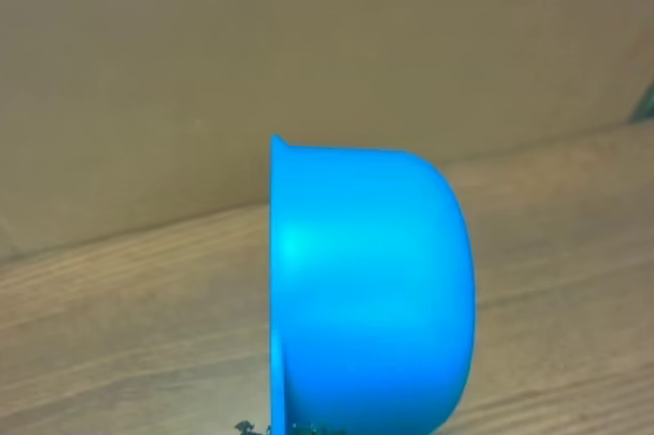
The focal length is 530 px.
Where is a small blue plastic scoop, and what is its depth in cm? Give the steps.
Location: (372, 255)
Endpoints: (270, 351), (472, 351)
Span in the image = 472 - 270 = 202 px
Physical span ≈ 3.8 cm
Depth = focal length · physical span / span in the image = 530 · 3.8 / 202 = 10.0 cm
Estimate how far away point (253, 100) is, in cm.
44.7
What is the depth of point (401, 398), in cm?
9.9
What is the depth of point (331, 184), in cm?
10.9
